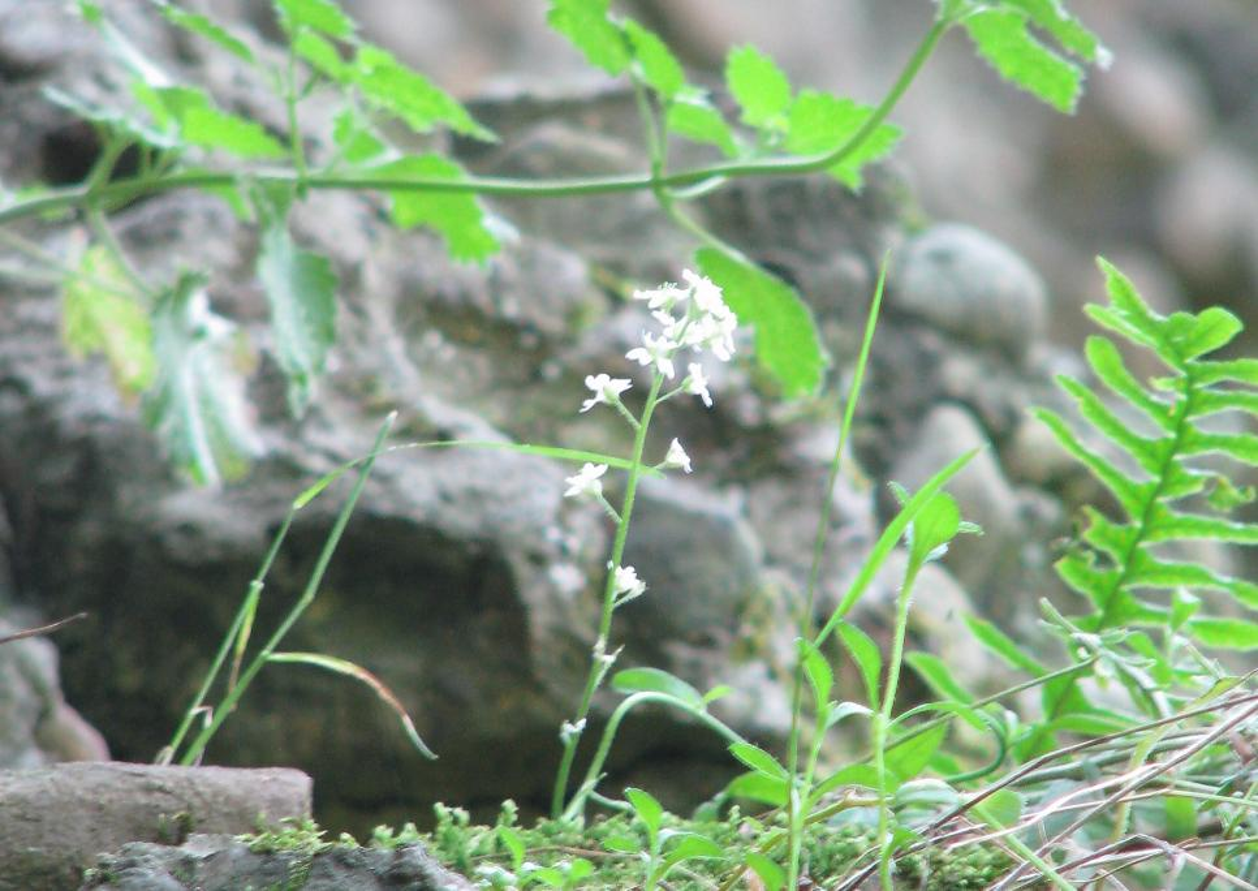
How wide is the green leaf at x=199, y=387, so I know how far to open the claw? 3.3 cm
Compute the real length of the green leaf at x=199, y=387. 6.9 cm
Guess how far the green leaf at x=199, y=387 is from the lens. 64.0 cm
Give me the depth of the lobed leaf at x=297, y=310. 61.2 cm
